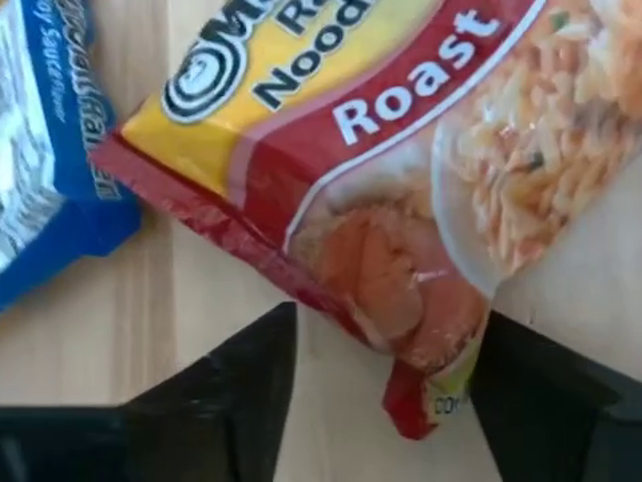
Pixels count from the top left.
distance camera to the point at [285, 146]:
8.4 centimetres
farther object (the point at [107, 60] | the point at [304, 149]):
the point at [107, 60]
which farther the point at [456, 196] vs the point at [60, 217]:
the point at [60, 217]
sensor-to-point at [357, 103] distance:
8.0 centimetres
